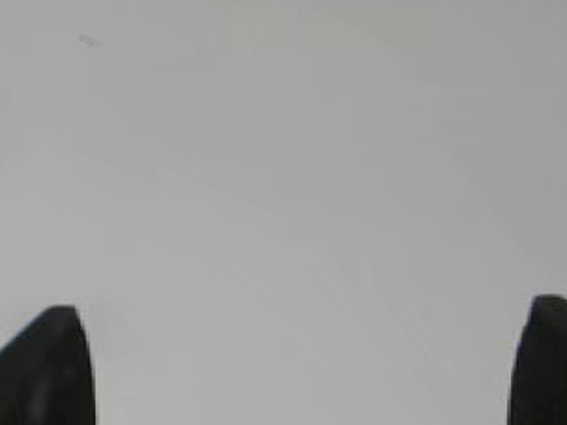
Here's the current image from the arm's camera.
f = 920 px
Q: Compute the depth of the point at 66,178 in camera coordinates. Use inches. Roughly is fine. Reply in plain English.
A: From the viewpoint of this photo, the point at 66,178 is 16 inches away.
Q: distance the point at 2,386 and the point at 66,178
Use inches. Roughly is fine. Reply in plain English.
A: Straight-line distance, the point at 2,386 to the point at 66,178: 12 inches.
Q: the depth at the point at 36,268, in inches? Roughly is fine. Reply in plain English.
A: In this image, the depth of the point at 36,268 is roughly 15 inches.
